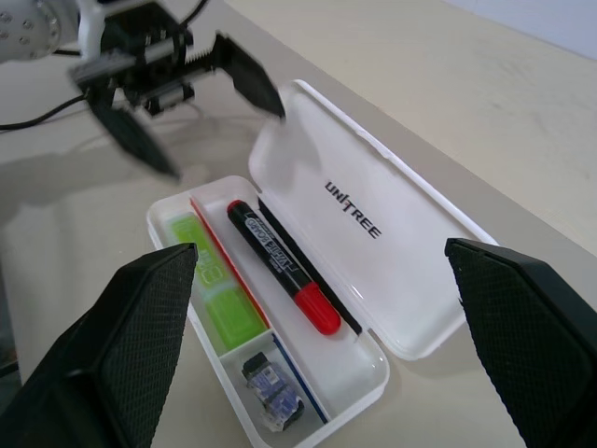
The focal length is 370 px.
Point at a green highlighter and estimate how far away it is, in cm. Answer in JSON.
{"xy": [233, 313], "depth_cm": 22.6}
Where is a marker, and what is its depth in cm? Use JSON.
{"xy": [301, 288], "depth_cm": 23.8}
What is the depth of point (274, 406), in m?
0.195
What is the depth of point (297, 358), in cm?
21.7
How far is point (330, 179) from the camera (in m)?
0.258
